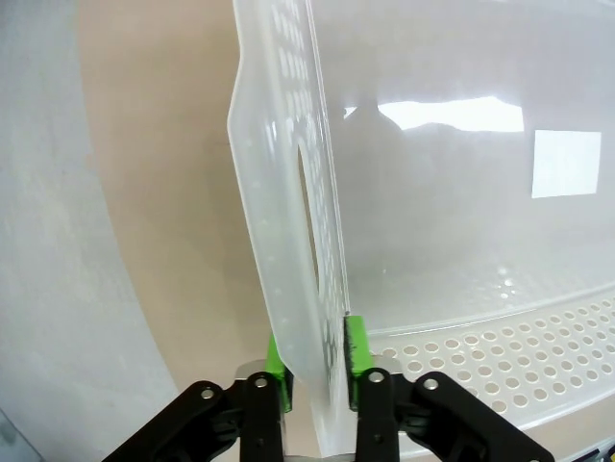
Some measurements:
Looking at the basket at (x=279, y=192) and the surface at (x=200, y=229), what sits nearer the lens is the basket at (x=279, y=192).
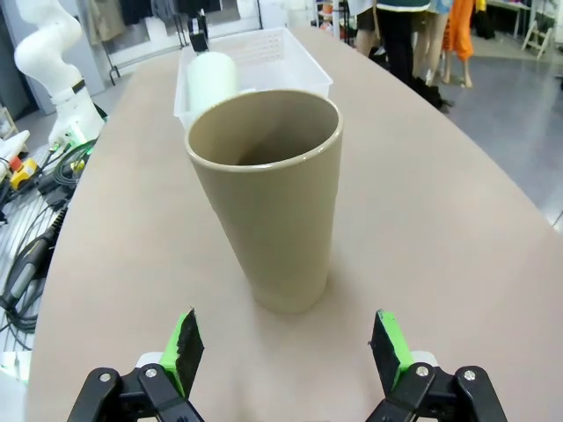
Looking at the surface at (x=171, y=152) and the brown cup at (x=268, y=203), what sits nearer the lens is the brown cup at (x=268, y=203).
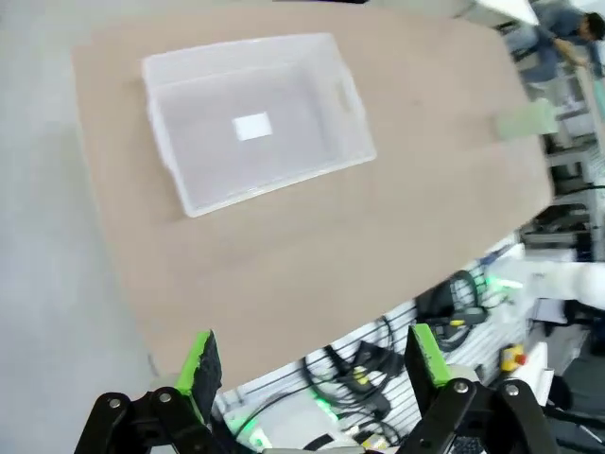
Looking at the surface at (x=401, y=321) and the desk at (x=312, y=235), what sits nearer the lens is the desk at (x=312, y=235).
